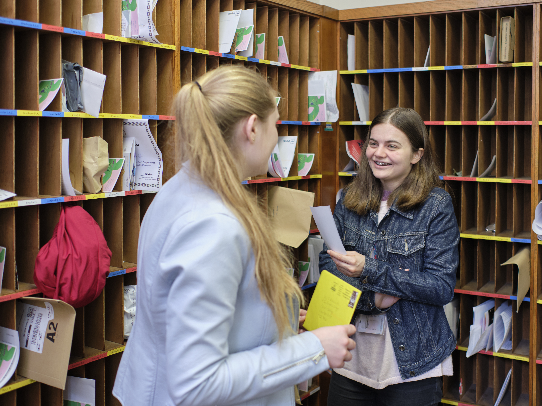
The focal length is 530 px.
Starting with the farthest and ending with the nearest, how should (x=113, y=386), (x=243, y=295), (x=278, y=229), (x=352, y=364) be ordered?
(x=278, y=229) → (x=352, y=364) → (x=113, y=386) → (x=243, y=295)

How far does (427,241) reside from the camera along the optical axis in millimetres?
1922

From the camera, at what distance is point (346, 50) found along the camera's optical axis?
123 inches

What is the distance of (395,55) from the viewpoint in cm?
307

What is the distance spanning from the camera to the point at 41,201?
1.72 metres

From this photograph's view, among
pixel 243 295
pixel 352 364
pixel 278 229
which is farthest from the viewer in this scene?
pixel 278 229

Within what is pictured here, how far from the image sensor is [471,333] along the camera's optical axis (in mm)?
2632

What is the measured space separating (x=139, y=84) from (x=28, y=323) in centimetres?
97

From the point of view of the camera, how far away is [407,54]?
2.96m

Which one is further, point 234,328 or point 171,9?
point 171,9

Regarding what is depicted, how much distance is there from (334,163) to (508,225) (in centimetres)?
104

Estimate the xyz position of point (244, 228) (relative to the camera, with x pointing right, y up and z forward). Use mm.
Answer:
(-50, -50, 1019)

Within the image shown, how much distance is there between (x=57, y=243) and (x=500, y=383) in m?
2.45

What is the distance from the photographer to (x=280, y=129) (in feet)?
9.03

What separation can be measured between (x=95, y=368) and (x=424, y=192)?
140 centimetres

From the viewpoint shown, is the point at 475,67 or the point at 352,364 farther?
the point at 475,67

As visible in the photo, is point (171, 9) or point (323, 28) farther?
point (323, 28)

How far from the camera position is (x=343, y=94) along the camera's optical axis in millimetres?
3075

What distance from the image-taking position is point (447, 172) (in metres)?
2.83

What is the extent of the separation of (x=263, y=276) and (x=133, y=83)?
4.16 feet

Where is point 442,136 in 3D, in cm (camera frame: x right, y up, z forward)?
(98, 38, 300)

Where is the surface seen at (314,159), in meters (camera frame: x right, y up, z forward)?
(0.24, 0.24, 2.98)

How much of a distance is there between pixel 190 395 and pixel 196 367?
6cm
